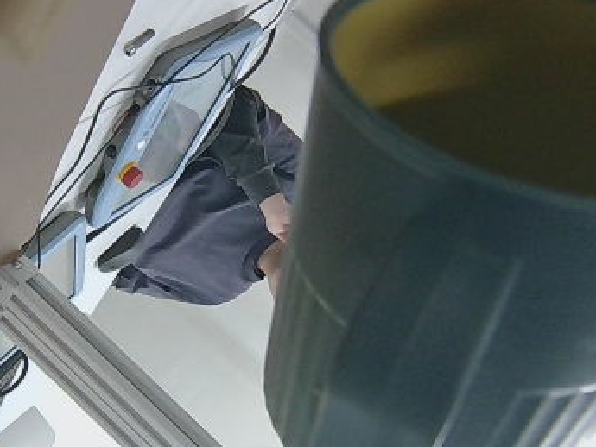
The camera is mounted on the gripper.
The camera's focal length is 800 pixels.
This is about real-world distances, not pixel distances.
**Next, the distance between pixel (595, 201) and pixel (429, 346).**
approximately 1.3 inches

**From this vantage point, how far off is pixel (479, 230)?**
approximately 5.0 inches

**Compared with pixel (486, 444), is pixel (171, 223) farther from the camera?**
yes

**Estimate how far from the lens pixel (393, 302) is.**
approximately 5.2 inches

**How much distance separates the camera from pixel (595, 201)?**
approximately 4.9 inches

**Q: distance between pixel (479, 230) and pixel (486, 444)?**
approximately 1.8 inches

**How far into the scene is pixel (308, 275), counting from the camera?**
approximately 6.0 inches

**Depth of pixel (429, 346) from the viewer?**
approximately 5.2 inches

